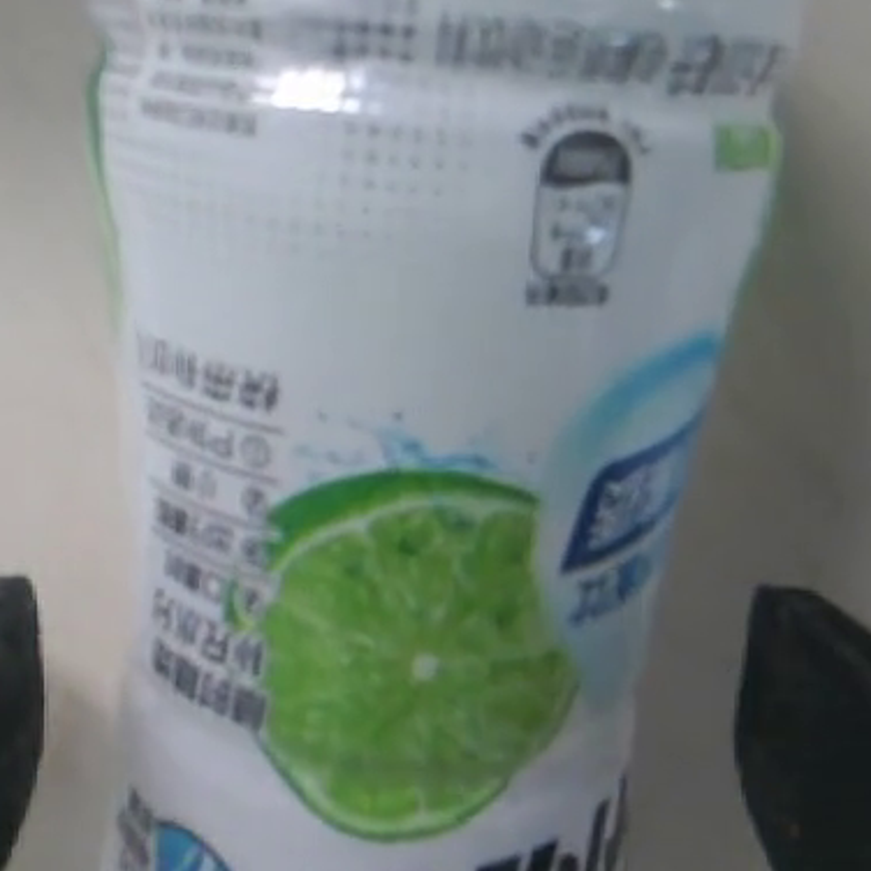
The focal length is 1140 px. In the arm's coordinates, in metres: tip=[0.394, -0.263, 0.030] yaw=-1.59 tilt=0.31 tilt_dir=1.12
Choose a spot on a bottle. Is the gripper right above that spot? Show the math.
Bottle: at (438, 147)
Where the gripper would land: (407, 663)
Error right in the picture: about 0.008 m
Error up in the picture: about 0.054 m
Picture right, in the arm's axes = (cos(yaw), sin(yaw)) = (cos(-1.59), sin(-1.59)) = (-0.019, -1.000)
Picture up, in the arm's axes = (-sin(yaw), cos(yaw)) = (1.000, -0.019)
Move = error right * picture right + error up * picture up = 0.008 * (-0.019, -1.000) + 0.054 * (1.000, -0.019) = (0.054, -0.009) m
New position = tip + move = (0.394, -0.263) + (0.054, -0.009) = (0.448, -0.272) m
Length of the move = sqrt(0.054^2 + (-0.009)^2) = 0.055 m
Lined up (within 0.02 m)? 0.055 >= 0.02, so no
